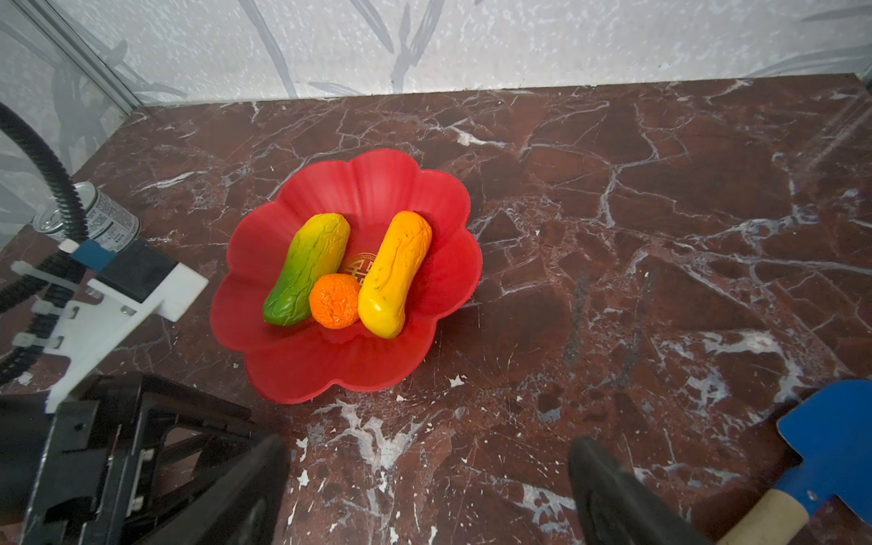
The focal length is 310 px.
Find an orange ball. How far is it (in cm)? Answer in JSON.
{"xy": [331, 298], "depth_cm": 26.9}
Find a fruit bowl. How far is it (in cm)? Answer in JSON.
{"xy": [301, 358], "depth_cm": 27.3}
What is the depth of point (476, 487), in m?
0.226
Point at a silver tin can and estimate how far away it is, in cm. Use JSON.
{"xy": [113, 225], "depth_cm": 39.7}
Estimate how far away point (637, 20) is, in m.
0.379
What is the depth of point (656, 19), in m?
0.375
